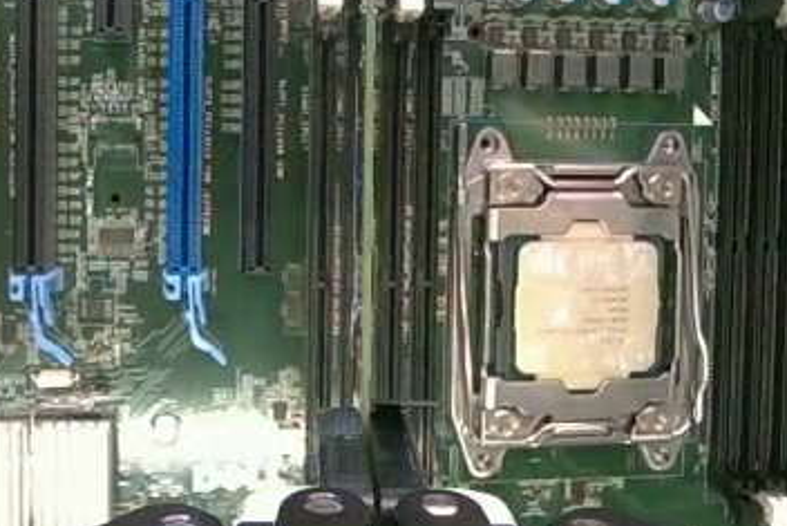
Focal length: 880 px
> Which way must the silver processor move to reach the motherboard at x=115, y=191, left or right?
Left
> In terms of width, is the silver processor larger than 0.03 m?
Yes
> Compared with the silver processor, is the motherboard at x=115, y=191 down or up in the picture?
Up
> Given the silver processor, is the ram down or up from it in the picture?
Up
